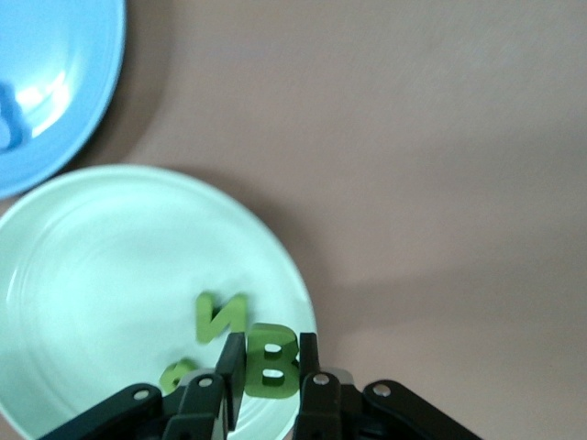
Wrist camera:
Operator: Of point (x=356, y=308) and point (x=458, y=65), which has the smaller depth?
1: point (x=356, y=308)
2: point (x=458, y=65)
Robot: 2
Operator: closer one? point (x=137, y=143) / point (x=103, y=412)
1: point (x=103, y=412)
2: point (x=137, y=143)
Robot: 1
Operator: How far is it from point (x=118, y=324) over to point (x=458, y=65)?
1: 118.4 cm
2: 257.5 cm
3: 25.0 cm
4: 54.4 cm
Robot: 3
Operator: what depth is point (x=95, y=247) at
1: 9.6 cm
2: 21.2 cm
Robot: 2
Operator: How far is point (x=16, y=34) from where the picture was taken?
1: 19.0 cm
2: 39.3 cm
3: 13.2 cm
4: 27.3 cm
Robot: 1
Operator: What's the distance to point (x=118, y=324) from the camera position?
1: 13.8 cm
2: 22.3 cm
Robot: 2
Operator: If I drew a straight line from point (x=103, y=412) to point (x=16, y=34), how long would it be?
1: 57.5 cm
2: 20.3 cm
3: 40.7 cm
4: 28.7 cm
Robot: 2
